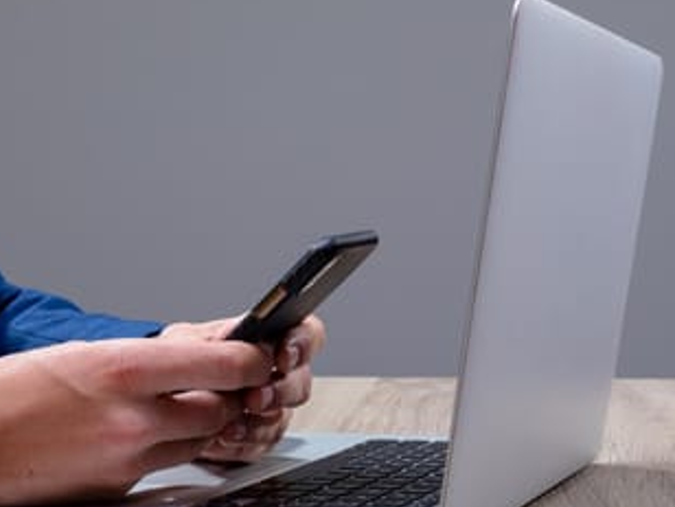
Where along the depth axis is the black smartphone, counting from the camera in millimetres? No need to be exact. About 1024 millimetres.
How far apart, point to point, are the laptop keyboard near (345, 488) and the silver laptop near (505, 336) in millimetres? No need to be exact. Close to 127 millimetres.
